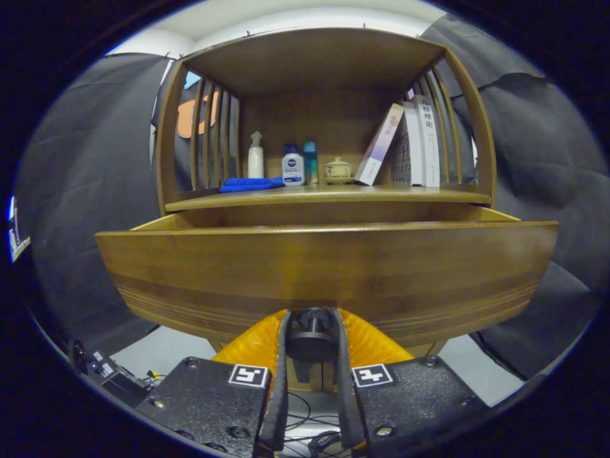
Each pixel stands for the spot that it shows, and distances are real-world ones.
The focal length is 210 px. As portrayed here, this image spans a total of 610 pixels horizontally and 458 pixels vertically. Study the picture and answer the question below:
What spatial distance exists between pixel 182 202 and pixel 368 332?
34.7 cm

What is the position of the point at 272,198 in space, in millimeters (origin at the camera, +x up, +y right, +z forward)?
(47, -44, 272)

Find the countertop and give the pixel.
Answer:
(326, 194)

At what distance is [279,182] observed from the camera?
21.24 inches

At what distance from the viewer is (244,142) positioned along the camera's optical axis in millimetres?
590

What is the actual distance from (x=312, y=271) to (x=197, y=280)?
99 millimetres

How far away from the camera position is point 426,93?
319 millimetres

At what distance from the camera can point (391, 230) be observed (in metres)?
0.122

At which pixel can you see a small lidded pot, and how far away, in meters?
(338,169), 0.497 meters

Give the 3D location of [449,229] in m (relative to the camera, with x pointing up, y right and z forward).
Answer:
(0.000, 0.099, 0.116)

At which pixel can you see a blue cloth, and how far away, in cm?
(250,184), 47.3 cm

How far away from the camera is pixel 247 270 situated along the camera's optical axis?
14.2 cm

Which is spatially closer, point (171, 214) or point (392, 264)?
point (392, 264)

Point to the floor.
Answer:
(297,413)

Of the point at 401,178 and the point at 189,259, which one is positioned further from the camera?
the point at 401,178

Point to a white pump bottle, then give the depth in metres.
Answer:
[255, 156], 0.551 metres

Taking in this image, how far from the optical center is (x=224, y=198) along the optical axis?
0.305 meters

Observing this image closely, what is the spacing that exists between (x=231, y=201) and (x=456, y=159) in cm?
41.2

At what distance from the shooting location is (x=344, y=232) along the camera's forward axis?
0.413 feet

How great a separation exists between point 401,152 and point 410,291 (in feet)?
1.435

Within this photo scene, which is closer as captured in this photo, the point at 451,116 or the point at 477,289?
the point at 477,289

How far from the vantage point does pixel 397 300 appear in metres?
0.136

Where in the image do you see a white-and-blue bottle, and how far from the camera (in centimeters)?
[292, 166], 54.8 centimeters
